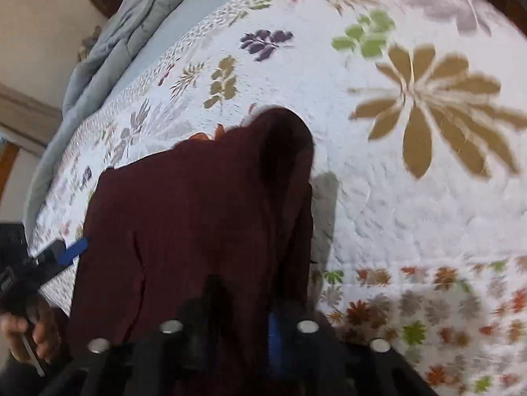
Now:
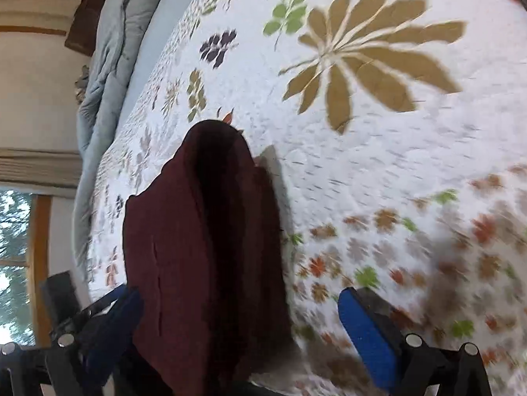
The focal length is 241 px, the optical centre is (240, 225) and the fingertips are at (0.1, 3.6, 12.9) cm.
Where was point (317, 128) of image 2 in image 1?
[389, 163]
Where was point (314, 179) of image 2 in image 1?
[375, 215]
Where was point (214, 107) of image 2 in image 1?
[246, 101]
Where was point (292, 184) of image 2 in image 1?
[344, 214]
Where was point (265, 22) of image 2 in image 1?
[334, 36]
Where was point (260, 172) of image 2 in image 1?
[309, 188]
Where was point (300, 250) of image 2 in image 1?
[338, 291]
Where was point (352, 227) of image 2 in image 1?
[411, 278]
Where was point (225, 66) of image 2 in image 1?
[272, 63]
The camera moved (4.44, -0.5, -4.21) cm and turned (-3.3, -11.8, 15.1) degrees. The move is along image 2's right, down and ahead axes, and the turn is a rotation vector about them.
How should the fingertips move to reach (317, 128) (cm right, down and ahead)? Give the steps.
Same point in image 1: (389, 163)
Lens distortion: too large to triangulate
Estimated depth: about 13.5 cm
Right of the camera: about 4.7 cm
Down from the camera: about -5.9 cm
Offset = (right, down, depth) - fingertips = (4.7, -5.9, 13.5) - (0.1, 3.6, 12.9) = (4.6, -9.5, 0.6) cm
Is that point where the fingertips would close? no
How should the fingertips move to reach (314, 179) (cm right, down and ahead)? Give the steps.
Same point in image 1: (375, 215)
Lens distortion: too large to triangulate
Estimated depth: about 13.7 cm
Right of the camera: about 4.4 cm
Down from the camera: about -2.7 cm
Offset = (right, down, depth) - fingertips = (4.4, -2.7, 13.7) - (0.1, 3.6, 12.9) = (4.3, -6.3, 0.8) cm
Is that point where the fingertips would close? no
